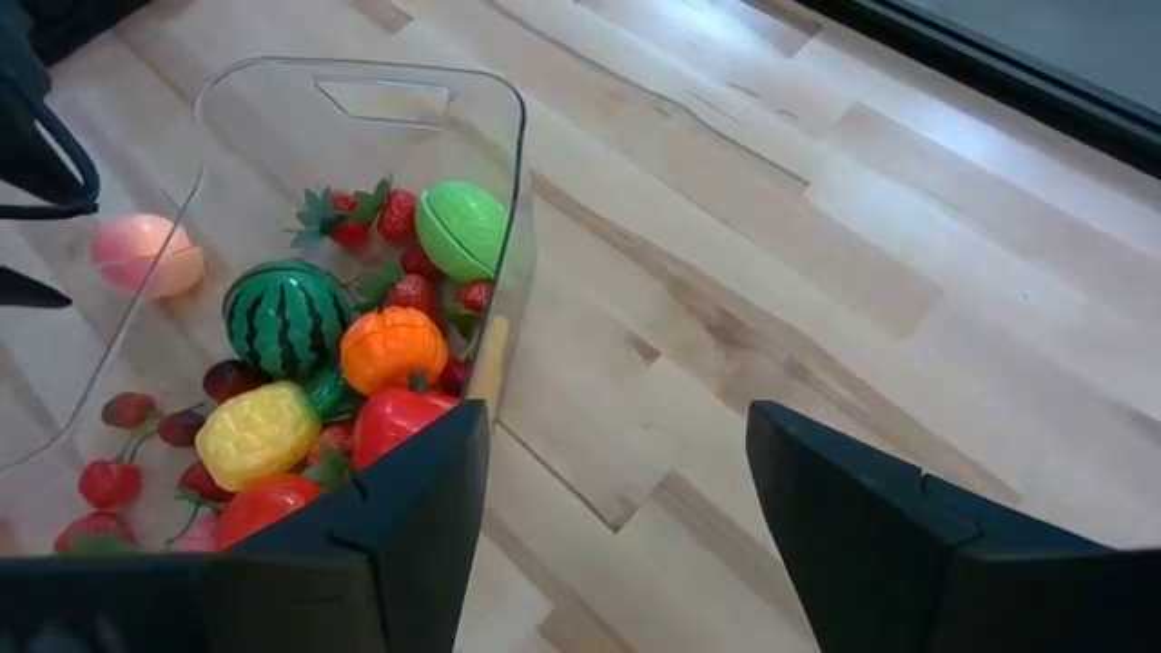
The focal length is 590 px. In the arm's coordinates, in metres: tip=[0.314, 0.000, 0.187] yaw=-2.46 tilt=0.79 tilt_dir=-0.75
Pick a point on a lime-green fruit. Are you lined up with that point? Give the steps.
Lime-green fruit: pixel (461, 216)
Where the gripper would land if lowered vertically: (653, 523)
Gap right in the picture ≈ -0.095 m
Gap up in the picture ≈ 0.153 m
Picture right, in the arm's axes = (cos(yaw), sin(yaw)) = (cos(-2.46), sin(-2.46)) = (-0.777, -0.630)
Picture up, in the arm's axes = (-sin(yaw), cos(yaw)) = (0.630, -0.777)
Move = gap right × picture right + gap up × picture up = -0.095 × (-0.777, -0.630) + 0.153 × (0.630, -0.777) = (0.170, -0.059) m
Target = tip + move = (0.314, 0.000) + (0.170, -0.059) = (0.484, -0.059) m
Length of the move = √(0.170² + (-0.059)²) = 0.180 m
Lined up (within 0.02 m)? 0.180 ≥ 0.02, so no
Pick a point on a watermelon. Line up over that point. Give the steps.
Watermelon: pixel (287, 314)
Where the gripper would land if lowered vertically: (653, 523)
Gap right in the picture ≈ -0.174 m
Gap up in the picture ≈ 0.092 m
Picture right, in the arm's axes = (cos(yaw), sin(yaw)) = (cos(-2.46), sin(-2.46)) = (-0.777, -0.630)
Picture up, in the arm's axes = (-sin(yaw), cos(yaw)) = (0.630, -0.777)
Move = gap right × picture right + gap up × picture up = -0.174 × (-0.777, -0.630) + 0.092 × (0.630, -0.777) = (0.193, 0.038) m
Target = tip + move = (0.314, 0.000) + (0.193, 0.038) = (0.507, 0.038) m
Length of the move = √(0.193² + 0.038²) = 0.197 m
Lined up to begin with (within 0.02 m)? 0.197 ≥ 0.02, so no
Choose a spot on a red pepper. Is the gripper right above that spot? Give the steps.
Red pepper: pixel (401, 409)
Where the gripper would land if lowered vertically: (653, 523)
Gap right in the picture ≈ -0.110 m
Gap up in the picture ≈ 0.044 m
Picture right, in the arm's axes = (cos(yaw), sin(yaw)) = (cos(-2.46), sin(-2.46)) = (-0.777, -0.630)
Picture up, in the arm's axes = (-sin(yaw), cos(yaw)) = (0.630, -0.777)
Move = gap right × picture right + gap up × picture up = -0.110 × (-0.777, -0.630) + 0.044 × (0.630, -0.777) = (0.113, 0.035) m
Target = tip + move = (0.314, 0.000) + (0.113, 0.035) = (0.427, 0.035) m
Length of the move = √(0.113² + 0.035²) = 0.118 m
Lined up (within 0.02 m)? 0.118 ≥ 0.02, so no
